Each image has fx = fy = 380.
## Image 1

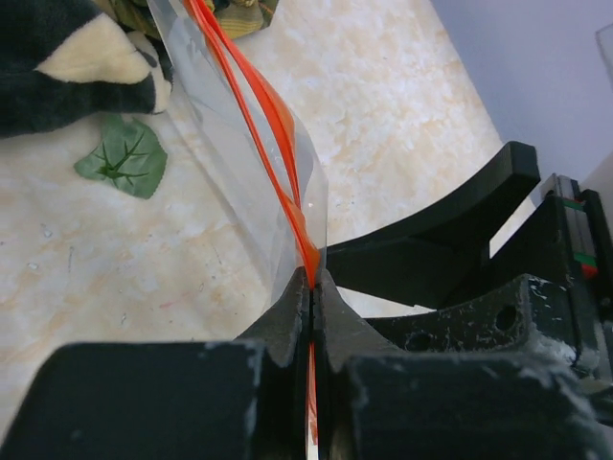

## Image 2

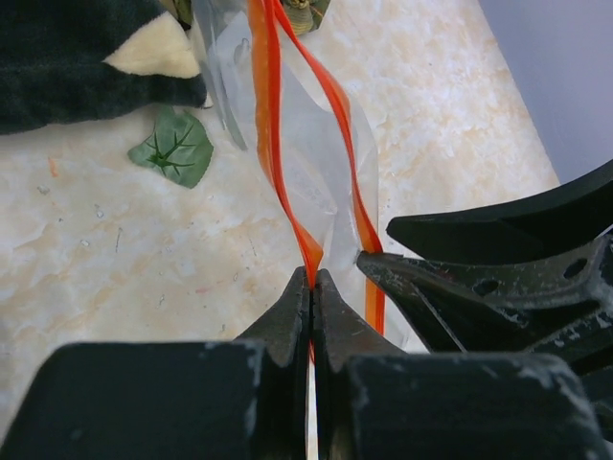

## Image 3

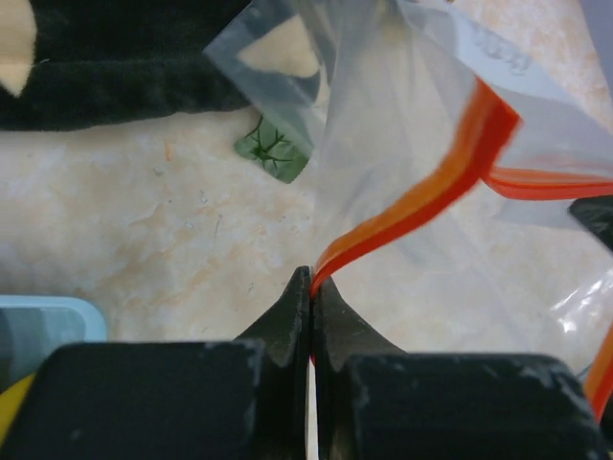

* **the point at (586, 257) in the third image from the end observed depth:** 4.4 inches
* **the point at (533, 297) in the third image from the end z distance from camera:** 3.9 inches
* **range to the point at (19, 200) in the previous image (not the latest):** 10.2 inches
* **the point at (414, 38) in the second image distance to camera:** 19.0 inches
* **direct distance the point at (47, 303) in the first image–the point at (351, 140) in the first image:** 12.8 inches
